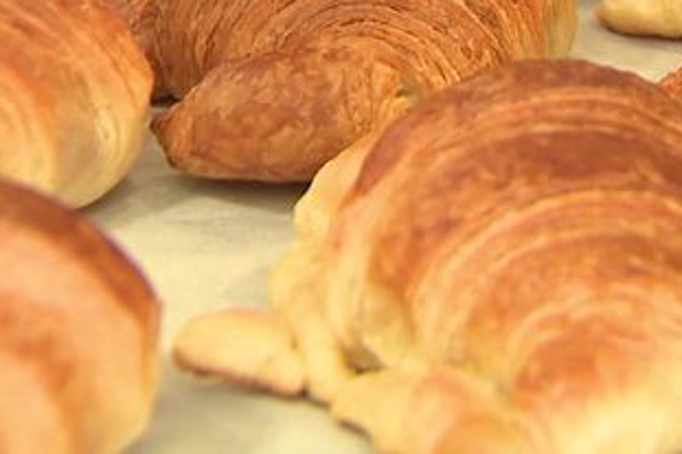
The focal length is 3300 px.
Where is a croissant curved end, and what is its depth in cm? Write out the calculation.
Pixel: (242, 352)
Opposite edges: (178, 334), (303, 367)
Span in the image = √((303 − 178)² + (367 − 334)²) = 129 px
True span ≈ 2.9 cm
Depth = focal length × true span ÷ span in the image = 3300 × 2.9 ÷ 129 = 74.2 cm
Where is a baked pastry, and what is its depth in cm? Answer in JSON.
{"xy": [343, 3], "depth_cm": 84.7}
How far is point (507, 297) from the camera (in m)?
0.702
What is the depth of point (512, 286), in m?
0.703
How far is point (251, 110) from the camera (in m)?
0.818
